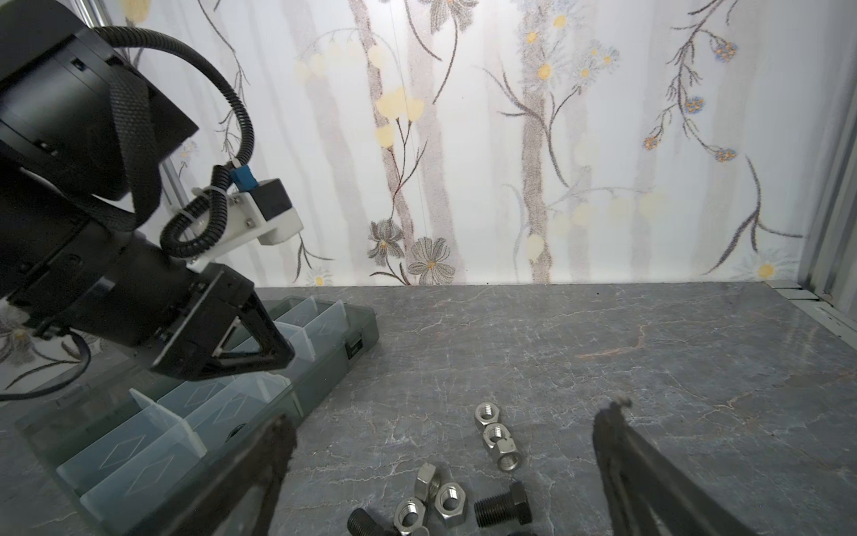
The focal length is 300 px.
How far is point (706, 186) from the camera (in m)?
0.453
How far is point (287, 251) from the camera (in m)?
0.702
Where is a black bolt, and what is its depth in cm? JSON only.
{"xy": [507, 507], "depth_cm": 22.5}
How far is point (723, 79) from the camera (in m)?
0.409
